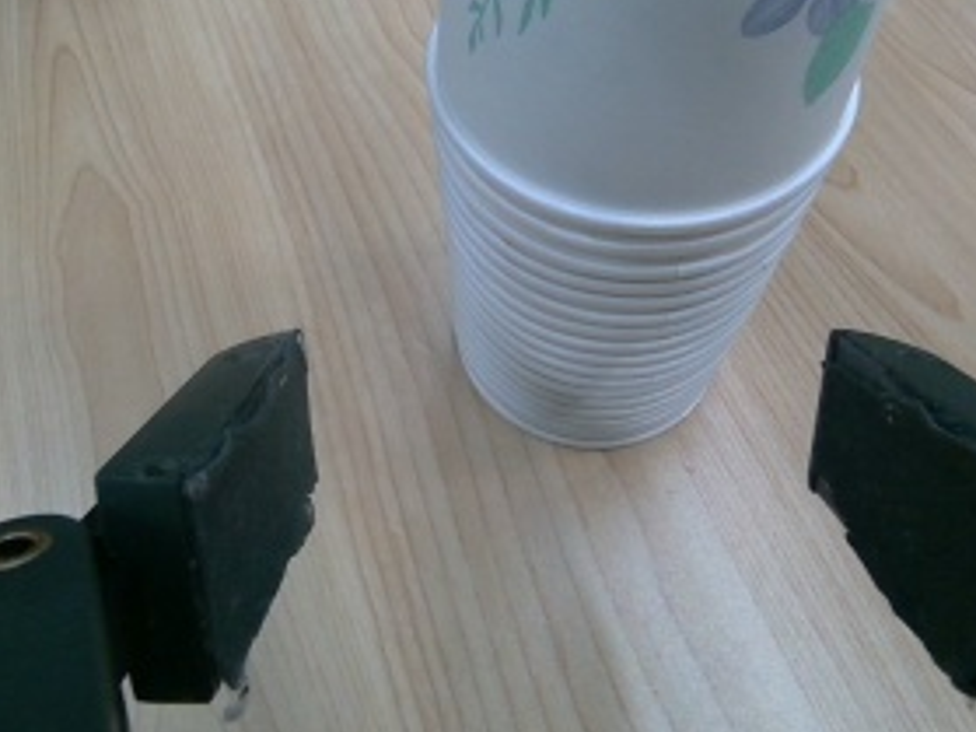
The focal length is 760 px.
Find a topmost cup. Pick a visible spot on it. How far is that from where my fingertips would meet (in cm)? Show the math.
Where the fingertips would meet: at (562, 383), depth: about 11.2 cm
Topmost cup: at (655, 40), depth: about 9.0 cm
Forward = object depth - fingertip depth = 9.0 - 11.2 = -2.2 cm
Right of the fingertips: about 0.9 cm
Down from the fingertips: about -4.2 cm
Total distance = sqrt(forward^2 + right^2 + down^2) = sqrt((-2.2)^2 + 0.9^2 + (-4.2)^2) = 4.8 cm
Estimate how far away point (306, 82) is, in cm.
25.8
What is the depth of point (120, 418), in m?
0.201
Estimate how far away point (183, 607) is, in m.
0.067
